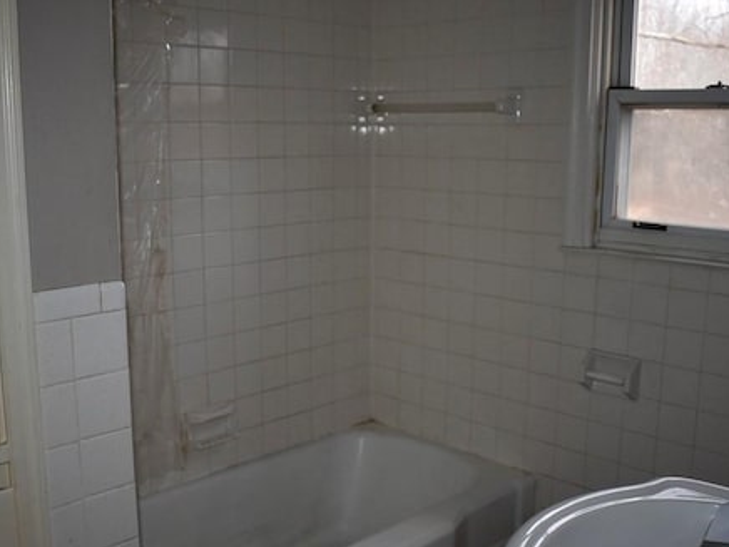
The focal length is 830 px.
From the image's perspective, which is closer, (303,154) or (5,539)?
(5,539)

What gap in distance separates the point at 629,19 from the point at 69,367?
1840 mm

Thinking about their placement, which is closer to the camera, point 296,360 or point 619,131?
point 619,131

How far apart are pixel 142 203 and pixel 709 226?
5.32 ft

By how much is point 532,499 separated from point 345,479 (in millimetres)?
708

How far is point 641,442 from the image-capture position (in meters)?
2.47

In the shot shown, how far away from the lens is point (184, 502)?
2.59 metres

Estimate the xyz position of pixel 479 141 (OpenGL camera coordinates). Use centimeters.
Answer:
(38, 44, -276)

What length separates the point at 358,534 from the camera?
296 centimetres

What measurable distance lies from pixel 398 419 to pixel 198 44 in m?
1.54

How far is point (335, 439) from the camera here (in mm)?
3043

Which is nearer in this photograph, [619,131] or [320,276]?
[619,131]

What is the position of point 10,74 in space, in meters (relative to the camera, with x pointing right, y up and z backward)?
(-0.57, 0.32, -1.34)

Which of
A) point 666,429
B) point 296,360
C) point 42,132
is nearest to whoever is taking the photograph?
point 42,132

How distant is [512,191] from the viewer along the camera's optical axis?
269cm

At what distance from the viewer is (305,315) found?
9.60ft

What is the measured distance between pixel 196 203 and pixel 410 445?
1187mm

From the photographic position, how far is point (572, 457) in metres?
2.64

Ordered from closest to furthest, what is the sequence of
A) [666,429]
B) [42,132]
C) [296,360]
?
1. [42,132]
2. [666,429]
3. [296,360]

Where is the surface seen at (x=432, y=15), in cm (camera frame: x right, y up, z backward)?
(23, 87, -284)

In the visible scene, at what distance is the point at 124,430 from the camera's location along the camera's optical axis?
1586 mm

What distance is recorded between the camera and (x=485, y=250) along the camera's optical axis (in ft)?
9.12

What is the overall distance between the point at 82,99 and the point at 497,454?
1.91 meters
